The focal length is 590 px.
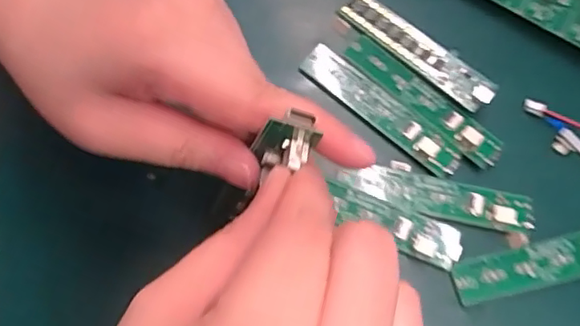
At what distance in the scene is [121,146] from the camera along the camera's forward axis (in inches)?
7.63

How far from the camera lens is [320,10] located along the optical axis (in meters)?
0.297

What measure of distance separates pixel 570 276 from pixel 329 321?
0.524 feet

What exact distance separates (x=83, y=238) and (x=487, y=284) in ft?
0.566

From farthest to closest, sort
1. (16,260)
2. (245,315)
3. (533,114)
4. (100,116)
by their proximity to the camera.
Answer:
(533,114), (16,260), (100,116), (245,315)

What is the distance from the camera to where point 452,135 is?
26.8 cm

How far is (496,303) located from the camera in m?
0.246

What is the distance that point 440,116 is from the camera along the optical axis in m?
0.272

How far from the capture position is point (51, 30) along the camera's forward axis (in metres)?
0.200

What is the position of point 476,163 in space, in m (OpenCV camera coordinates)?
(0.083, 0.000, 0.267)

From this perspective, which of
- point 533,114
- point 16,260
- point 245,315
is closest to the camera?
point 245,315

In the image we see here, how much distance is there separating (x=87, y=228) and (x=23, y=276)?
3.3cm

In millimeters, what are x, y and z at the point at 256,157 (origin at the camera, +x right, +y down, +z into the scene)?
(-11, -2, 193)

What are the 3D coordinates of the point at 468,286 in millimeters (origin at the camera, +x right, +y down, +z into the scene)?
(74, 51, 249)

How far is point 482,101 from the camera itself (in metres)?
0.272

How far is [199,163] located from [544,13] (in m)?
0.192

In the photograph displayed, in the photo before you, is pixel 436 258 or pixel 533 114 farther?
pixel 533 114

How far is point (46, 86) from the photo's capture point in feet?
0.635

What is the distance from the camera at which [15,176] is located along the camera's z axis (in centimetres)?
25.7

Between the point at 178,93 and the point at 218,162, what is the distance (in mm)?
27

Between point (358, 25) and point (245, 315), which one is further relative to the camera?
point (358, 25)

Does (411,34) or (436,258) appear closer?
(436,258)

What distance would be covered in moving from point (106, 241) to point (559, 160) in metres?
0.205
